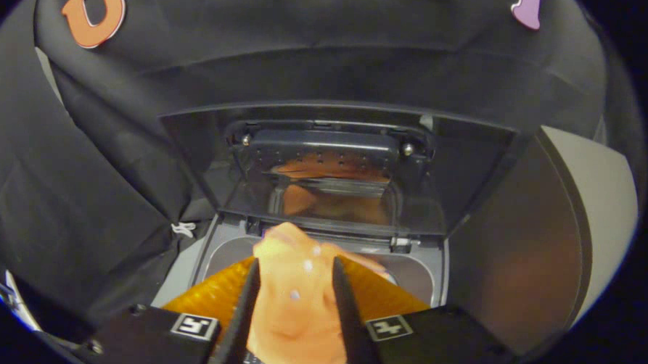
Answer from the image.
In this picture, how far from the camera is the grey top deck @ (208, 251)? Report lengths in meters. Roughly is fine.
~0.29 m
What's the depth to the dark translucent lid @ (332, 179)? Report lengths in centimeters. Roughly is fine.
~22 cm
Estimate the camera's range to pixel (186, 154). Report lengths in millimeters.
~229 mm
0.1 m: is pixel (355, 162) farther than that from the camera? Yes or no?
yes
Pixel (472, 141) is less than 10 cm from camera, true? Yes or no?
no
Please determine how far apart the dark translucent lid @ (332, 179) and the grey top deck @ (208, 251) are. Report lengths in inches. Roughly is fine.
~9 in
